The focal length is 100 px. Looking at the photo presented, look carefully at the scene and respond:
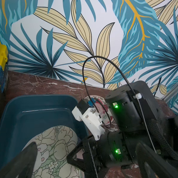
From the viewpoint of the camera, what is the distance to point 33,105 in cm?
38.7

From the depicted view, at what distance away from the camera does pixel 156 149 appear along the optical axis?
14.9 centimetres

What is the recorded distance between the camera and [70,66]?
579 mm

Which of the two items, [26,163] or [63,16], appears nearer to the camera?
[26,163]

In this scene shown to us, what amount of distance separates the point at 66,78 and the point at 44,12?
0.320 m

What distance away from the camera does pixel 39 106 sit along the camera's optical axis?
40.1cm

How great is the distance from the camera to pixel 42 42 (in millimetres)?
484

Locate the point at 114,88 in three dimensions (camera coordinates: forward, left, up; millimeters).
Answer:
(722, -183, 3)

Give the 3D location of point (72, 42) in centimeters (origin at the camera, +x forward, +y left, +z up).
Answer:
(50.3, 8.1, 22.0)

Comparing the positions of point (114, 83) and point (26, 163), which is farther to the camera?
point (114, 83)

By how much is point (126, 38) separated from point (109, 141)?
0.500m

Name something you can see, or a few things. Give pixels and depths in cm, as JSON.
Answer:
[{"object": "floral coaster", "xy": [55, 148], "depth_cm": 32.2}]

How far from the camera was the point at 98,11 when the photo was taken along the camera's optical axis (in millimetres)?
438

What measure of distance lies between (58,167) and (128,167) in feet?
0.714

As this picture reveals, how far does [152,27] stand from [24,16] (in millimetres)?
596

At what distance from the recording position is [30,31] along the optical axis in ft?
1.477

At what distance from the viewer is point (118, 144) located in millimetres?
181
